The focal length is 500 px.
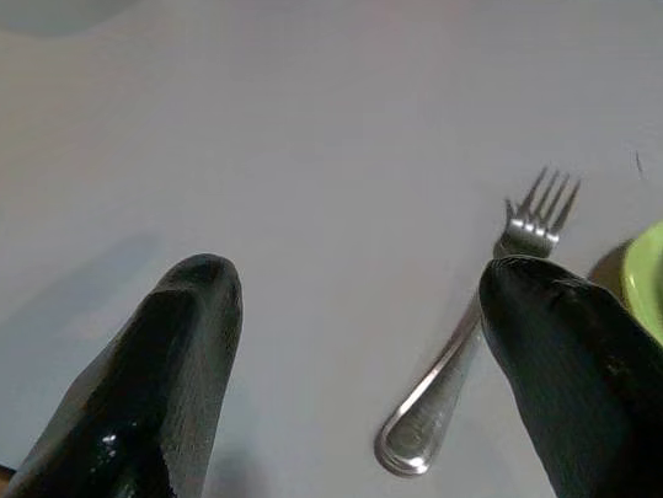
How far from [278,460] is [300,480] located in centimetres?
1.0

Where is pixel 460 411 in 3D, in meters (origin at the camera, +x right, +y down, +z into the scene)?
(0.049, 0.061, 0.192)

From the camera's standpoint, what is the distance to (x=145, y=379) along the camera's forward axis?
0.062m

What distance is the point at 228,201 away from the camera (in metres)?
0.272

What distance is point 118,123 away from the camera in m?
0.325

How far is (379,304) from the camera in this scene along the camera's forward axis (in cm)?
22.6

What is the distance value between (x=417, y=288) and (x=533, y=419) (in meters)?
0.150

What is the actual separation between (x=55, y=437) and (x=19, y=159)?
287 millimetres

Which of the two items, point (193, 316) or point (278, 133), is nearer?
point (193, 316)

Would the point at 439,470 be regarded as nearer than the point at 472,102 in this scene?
Yes

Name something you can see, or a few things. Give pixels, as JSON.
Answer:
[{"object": "fork", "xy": [471, 325]}]

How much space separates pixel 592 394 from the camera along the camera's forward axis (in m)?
0.067

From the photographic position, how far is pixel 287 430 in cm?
18.2

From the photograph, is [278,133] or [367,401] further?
[278,133]

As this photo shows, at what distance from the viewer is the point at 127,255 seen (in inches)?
9.37

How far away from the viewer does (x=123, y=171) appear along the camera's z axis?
286 millimetres

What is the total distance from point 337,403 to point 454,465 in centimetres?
4.6

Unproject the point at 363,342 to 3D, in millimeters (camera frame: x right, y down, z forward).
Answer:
(13, 39, 211)
